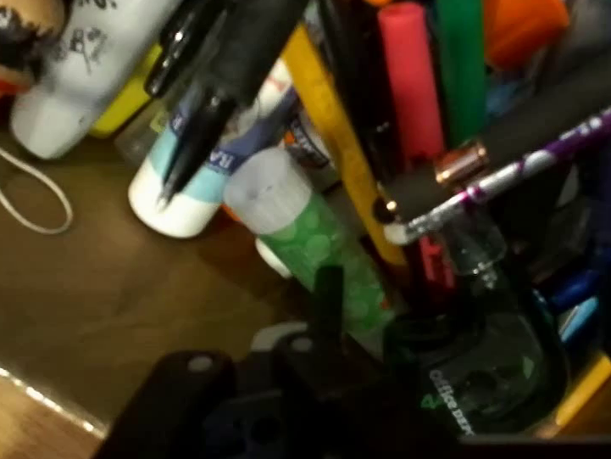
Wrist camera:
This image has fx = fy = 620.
Operator: Give me the depth of the spot at x=151, y=284. Answer in metres.
Robot: 0.158 meters
Operator: Distance of the spot at x=116, y=231 from the lens (metres)?
Robot: 0.161 meters
Operator: Which is nearer to us in this shot, the spot at x=221, y=252 or the spot at x=151, y=61?
Robot: the spot at x=151, y=61
Operator: Length of the straight line joining the spot at x=375, y=274 and the spot at x=151, y=61 (metres)?
Robot: 0.076 meters
Operator: Camera distance of the spot at x=233, y=184 (metres)?
Robot: 0.151 meters
Operator: Along the viewing direction, how far away is the spot at x=375, y=274 (metres)?
Robot: 0.164 meters
